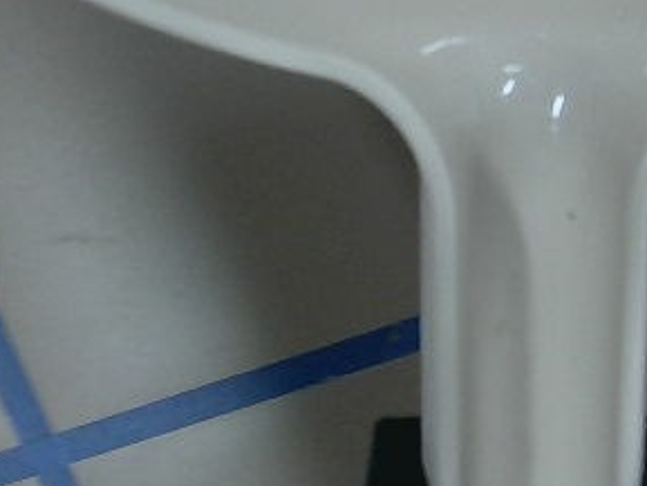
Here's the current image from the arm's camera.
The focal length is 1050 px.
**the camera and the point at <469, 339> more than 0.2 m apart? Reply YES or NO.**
NO.

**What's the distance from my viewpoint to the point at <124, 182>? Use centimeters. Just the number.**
27.5

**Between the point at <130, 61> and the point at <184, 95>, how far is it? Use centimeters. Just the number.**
1.5

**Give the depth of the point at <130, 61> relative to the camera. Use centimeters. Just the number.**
26.4

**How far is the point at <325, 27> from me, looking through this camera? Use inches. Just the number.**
5.8

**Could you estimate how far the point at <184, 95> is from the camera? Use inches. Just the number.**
10.5

